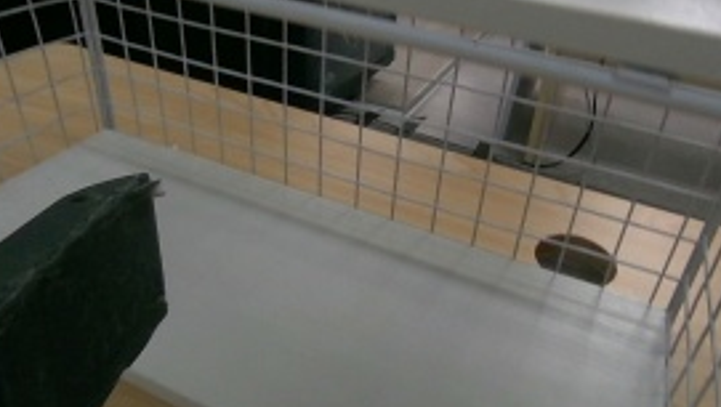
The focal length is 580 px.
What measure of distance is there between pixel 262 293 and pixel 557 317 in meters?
0.151

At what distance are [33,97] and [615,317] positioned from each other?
0.487 metres

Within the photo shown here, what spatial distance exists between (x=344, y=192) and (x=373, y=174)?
33 mm

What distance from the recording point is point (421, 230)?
34.6 cm

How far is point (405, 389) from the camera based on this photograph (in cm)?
26.0

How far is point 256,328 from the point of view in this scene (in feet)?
0.937

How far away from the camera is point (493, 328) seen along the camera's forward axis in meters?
0.288

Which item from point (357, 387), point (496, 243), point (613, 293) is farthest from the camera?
point (496, 243)

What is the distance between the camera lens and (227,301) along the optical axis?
29.9 centimetres

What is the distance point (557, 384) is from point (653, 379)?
47 millimetres

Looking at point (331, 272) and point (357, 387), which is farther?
point (331, 272)

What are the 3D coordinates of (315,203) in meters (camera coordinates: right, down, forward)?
(-0.027, -0.001, 0.364)

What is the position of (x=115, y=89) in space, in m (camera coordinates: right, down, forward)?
(-0.219, -0.104, 0.527)

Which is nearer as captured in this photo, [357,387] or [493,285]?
[357,387]

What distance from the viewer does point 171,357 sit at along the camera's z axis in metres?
0.271

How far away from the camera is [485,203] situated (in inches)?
15.75

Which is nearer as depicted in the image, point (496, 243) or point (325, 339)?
point (325, 339)

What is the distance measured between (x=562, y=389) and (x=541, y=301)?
0.173ft

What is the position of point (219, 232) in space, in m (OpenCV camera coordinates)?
(-0.081, 0.016, 0.341)

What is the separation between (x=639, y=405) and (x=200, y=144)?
13.54 inches

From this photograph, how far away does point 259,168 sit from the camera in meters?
0.428

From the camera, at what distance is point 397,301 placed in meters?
0.302

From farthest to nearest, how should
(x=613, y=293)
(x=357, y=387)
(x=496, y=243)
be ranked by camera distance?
(x=496, y=243)
(x=613, y=293)
(x=357, y=387)
